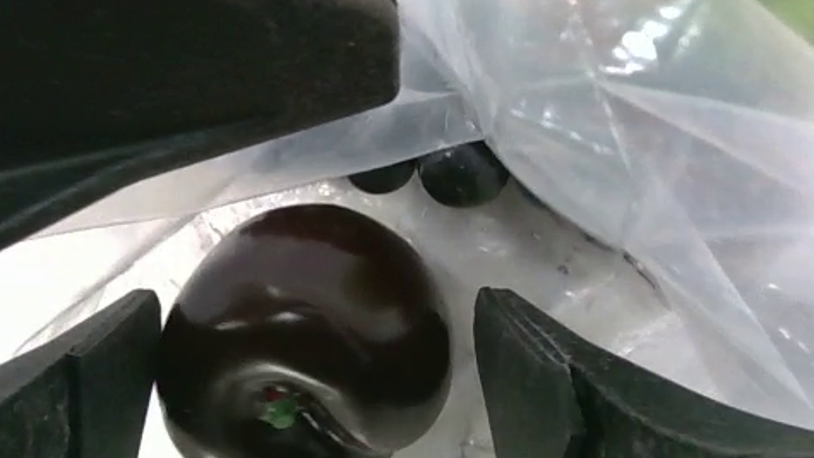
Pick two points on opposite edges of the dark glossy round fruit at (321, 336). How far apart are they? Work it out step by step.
Physical size ≈ 6.3 cm
Opposite edges: (183, 453), (418, 256)
Size in the image = √((418 - 183)² + (453 - 256)²) = 307 px
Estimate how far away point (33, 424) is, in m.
0.087
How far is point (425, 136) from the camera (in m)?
0.168
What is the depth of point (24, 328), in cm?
25.0
